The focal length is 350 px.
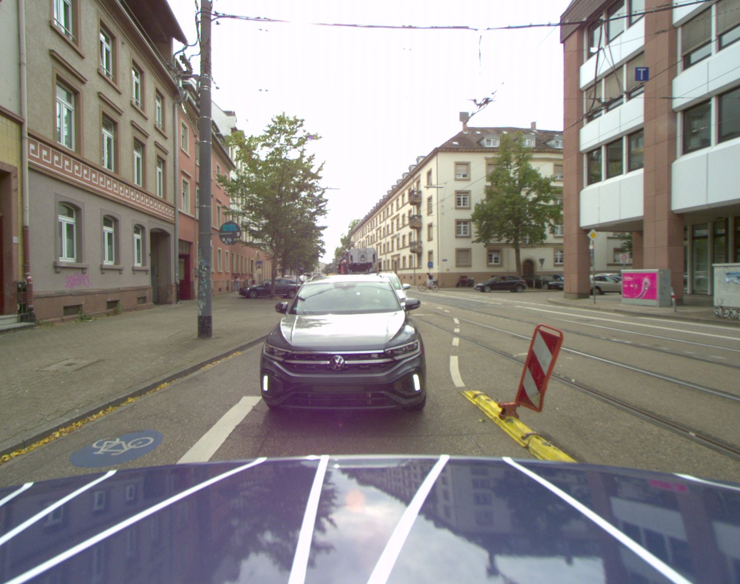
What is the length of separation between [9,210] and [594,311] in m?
20.4

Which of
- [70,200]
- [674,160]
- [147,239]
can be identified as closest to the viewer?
[70,200]

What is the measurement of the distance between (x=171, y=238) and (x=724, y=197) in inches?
892

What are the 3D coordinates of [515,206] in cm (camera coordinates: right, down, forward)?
(1238, -762, 3280)

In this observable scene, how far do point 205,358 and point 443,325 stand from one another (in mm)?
7247

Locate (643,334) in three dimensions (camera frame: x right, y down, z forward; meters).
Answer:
(7.01, 1.07, 10.35)

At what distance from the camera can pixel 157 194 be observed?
15.5 metres

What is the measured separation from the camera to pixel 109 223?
1178cm

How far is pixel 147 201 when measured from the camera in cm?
1405

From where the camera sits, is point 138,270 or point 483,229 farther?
point 483,229

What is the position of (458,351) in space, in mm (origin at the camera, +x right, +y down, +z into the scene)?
(1752, 1226, 7713)

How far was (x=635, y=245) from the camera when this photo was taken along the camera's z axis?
2322cm

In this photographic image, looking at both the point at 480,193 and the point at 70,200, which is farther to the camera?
the point at 480,193

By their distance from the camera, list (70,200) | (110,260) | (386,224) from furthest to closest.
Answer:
(386,224), (110,260), (70,200)

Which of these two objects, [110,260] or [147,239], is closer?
[110,260]

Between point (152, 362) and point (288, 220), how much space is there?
737 inches

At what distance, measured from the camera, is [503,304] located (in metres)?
19.5

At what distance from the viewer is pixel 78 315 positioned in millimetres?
9765

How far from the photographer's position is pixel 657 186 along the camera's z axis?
16.3 m

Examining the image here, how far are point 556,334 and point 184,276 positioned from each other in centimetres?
1920

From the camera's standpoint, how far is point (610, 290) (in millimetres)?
26308

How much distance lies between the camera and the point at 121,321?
10.9m

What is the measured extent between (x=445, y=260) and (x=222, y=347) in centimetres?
3441
